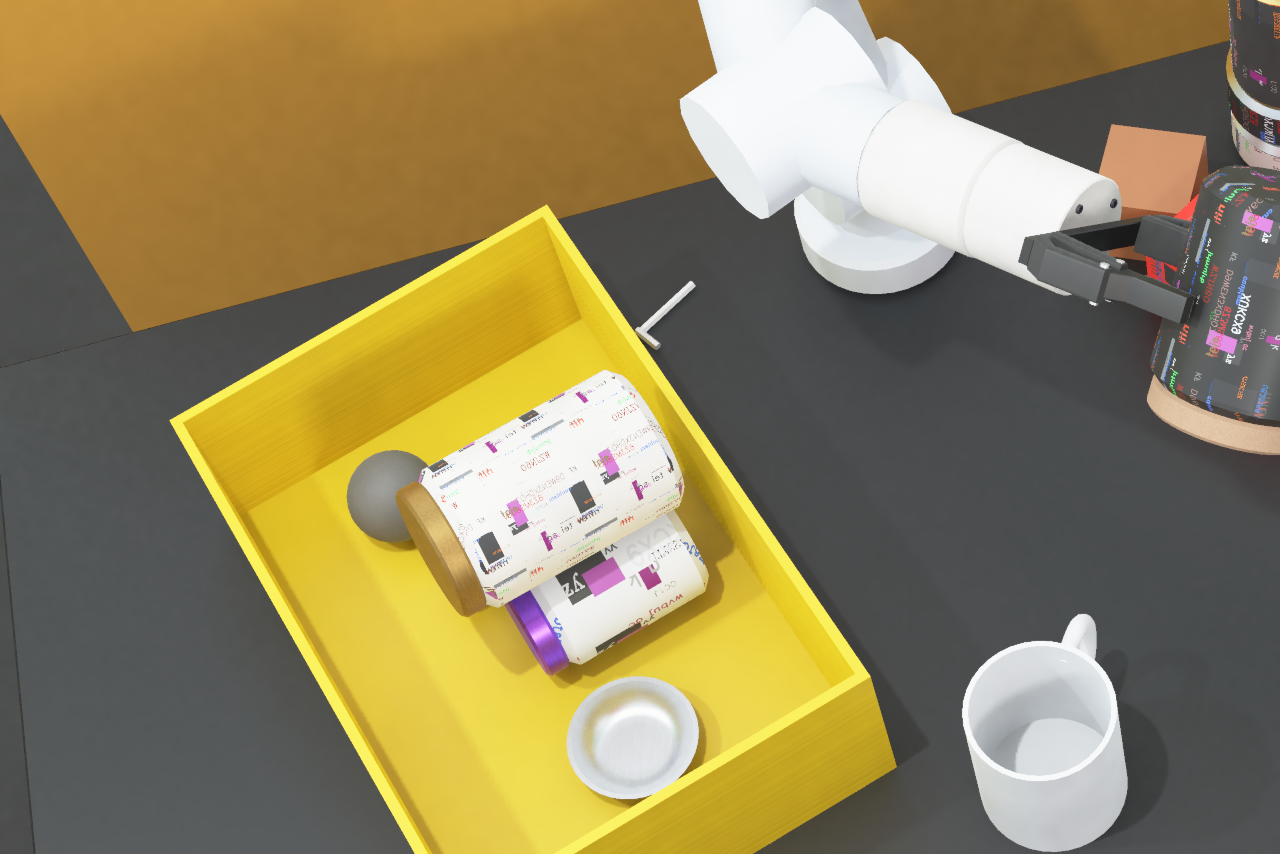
The z-distance from the camera to the spot at (x=837, y=760) is 181cm.
Measured point to point, the spot at (x=231, y=468) and the jar at (x=610, y=594) are 27cm apart.
The distance between the lens and the spot at (x=614, y=642) is 190cm.
From the mug at (x=1047, y=733) to the ball at (x=379, y=493) it is 42cm.
The z-distance from the camera to the jar at (x=610, y=594) is 187cm.
